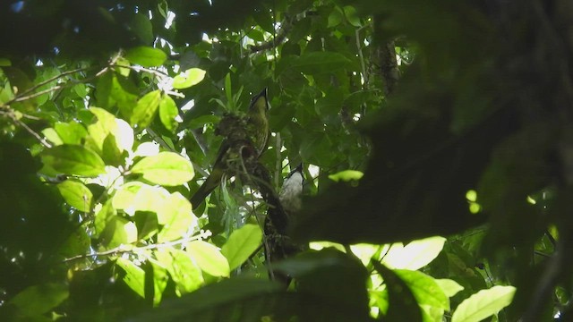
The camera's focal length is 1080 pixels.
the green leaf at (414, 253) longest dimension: 0.1 m
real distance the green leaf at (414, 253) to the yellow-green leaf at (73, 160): 0.5 m
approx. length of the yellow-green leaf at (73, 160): 0.1 m
